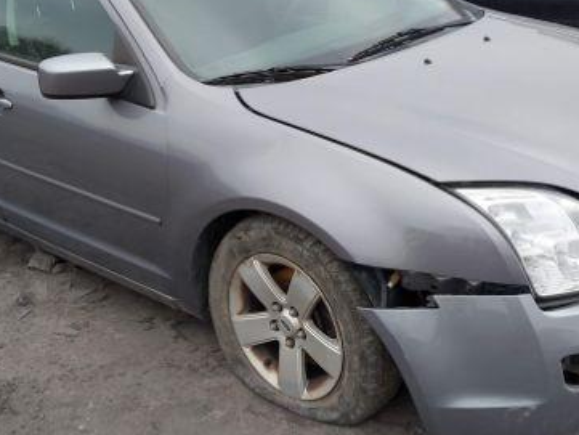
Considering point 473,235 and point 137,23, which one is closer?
point 473,235

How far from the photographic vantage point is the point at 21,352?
11.2ft

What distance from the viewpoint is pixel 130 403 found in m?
3.01

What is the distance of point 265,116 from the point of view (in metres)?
2.67

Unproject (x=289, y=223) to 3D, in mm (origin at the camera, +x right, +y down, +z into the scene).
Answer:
(0, 19, 2563)

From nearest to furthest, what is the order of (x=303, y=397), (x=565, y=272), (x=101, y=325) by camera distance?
1. (x=565, y=272)
2. (x=303, y=397)
3. (x=101, y=325)

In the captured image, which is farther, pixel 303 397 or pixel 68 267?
pixel 68 267

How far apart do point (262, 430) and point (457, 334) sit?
85 cm

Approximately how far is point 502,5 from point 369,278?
5.22 m

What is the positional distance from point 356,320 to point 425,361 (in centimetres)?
25

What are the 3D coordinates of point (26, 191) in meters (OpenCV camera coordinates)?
(-1.12, -0.11, 3.58)

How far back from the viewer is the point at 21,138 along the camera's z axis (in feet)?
11.3

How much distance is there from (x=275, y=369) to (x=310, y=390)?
17cm

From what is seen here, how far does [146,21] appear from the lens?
2992 millimetres

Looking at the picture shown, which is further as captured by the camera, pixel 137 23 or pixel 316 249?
pixel 137 23

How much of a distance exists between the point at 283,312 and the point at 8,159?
1562 millimetres

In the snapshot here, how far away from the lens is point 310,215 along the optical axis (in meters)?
2.43

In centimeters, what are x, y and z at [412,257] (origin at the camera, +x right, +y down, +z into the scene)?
(34, 11, 229)

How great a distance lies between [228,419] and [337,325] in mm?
607

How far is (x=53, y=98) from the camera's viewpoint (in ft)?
9.76

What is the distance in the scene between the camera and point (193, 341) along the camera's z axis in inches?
133

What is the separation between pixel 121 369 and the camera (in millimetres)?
3222

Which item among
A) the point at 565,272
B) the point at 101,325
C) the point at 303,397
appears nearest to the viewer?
the point at 565,272
